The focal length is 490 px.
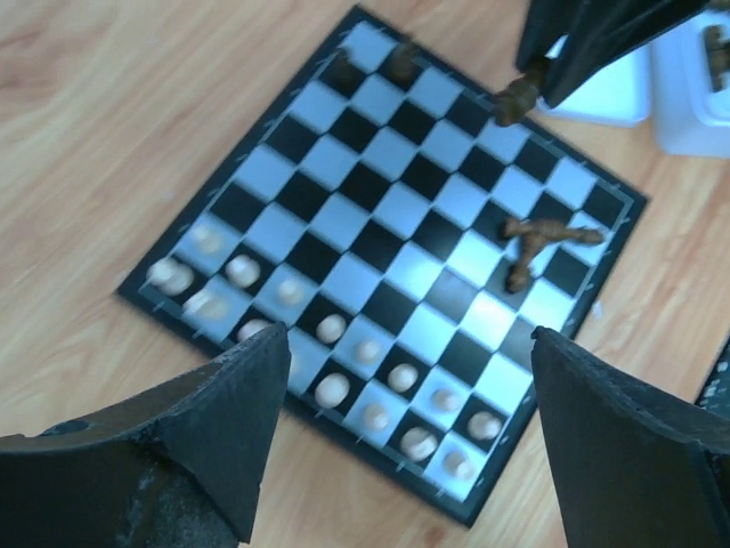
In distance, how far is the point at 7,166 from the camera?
0.370 m

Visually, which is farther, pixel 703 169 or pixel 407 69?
pixel 703 169

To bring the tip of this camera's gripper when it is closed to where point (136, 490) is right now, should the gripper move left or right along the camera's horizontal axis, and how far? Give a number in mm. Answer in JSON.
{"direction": "left", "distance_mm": 45}

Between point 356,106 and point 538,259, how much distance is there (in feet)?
0.583

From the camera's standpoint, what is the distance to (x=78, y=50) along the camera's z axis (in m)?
0.390

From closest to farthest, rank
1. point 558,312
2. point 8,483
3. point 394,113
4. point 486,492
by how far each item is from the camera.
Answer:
point 8,483
point 486,492
point 558,312
point 394,113

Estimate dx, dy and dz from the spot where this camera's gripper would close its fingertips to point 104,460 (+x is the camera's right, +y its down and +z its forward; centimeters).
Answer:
(-4.5, 0.4, -8.6)

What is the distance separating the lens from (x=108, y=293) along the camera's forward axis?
0.354 m

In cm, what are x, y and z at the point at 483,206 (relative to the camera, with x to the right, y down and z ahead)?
(8.8, -5.0, 36.1)

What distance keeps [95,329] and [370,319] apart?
18.4 cm

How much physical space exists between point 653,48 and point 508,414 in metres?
0.334

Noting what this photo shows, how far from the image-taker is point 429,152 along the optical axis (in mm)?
368

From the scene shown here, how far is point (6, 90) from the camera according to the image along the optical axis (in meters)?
0.381

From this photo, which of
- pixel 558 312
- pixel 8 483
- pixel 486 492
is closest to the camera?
pixel 8 483

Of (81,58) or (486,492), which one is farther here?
(81,58)

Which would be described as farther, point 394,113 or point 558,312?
point 394,113

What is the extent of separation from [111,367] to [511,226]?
0.289 m

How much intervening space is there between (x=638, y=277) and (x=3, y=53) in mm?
506

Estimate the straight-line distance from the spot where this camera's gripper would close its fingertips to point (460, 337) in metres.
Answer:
0.201

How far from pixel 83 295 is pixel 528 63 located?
0.317 m

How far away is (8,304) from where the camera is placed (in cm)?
35.0

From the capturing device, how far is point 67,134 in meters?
0.376

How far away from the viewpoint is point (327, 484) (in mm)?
333

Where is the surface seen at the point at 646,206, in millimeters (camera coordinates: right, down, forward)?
(222, -54, 368)

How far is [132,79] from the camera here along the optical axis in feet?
1.271

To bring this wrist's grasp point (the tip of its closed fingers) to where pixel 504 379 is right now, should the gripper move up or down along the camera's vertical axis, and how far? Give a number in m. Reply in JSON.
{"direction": "down", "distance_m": 0.055}

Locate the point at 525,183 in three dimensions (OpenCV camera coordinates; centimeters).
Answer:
(12.2, -6.9, 36.6)
